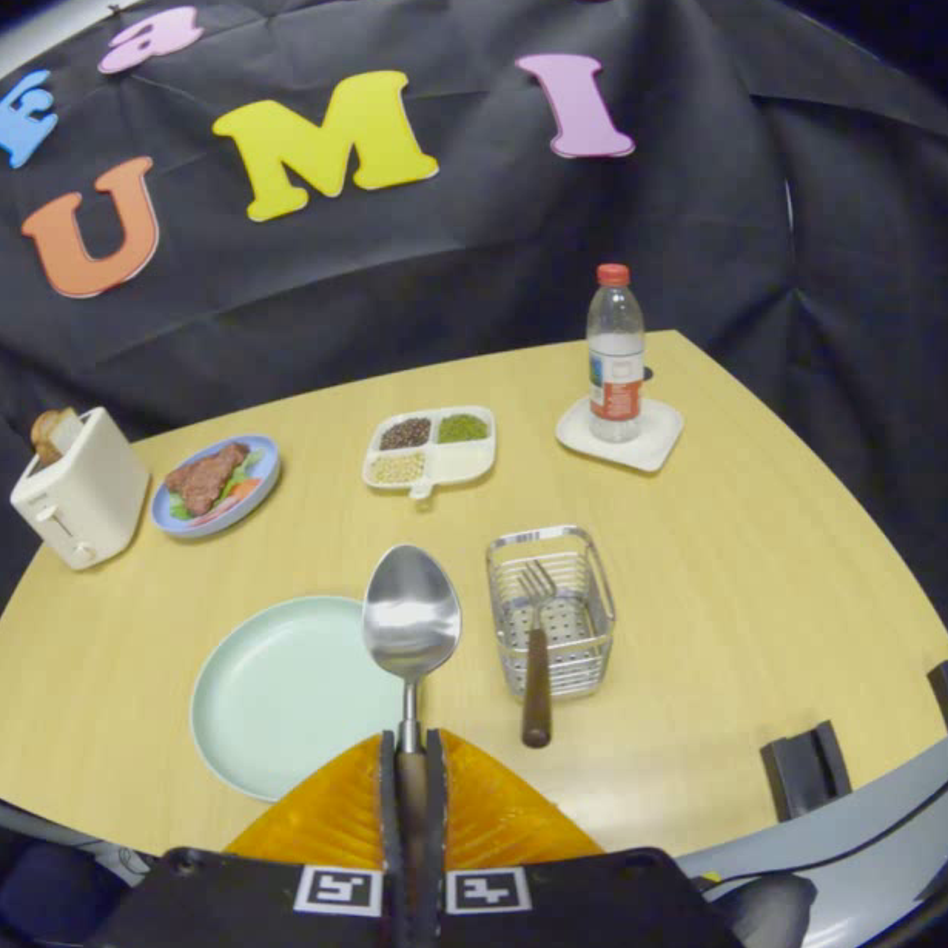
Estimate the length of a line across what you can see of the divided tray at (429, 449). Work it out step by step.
True span ~ 15.8 cm
Edge pixels: (365, 462), (496, 444)
Span in the image = sqrt((496 - 365)**2 + (462 - 444)**2) = 132 px
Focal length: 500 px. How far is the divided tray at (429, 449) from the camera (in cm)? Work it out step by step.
Depth = focal length * true span / span in the image = 500 * 15.8 / 132 = 59.8 cm
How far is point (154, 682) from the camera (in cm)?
40.4
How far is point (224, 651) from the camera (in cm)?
39.3
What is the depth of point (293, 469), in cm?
63.3
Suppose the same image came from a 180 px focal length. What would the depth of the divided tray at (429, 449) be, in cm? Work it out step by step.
Depth = focal length * true span / span in the image = 180 * 15.8 / 132 = 21.5 cm
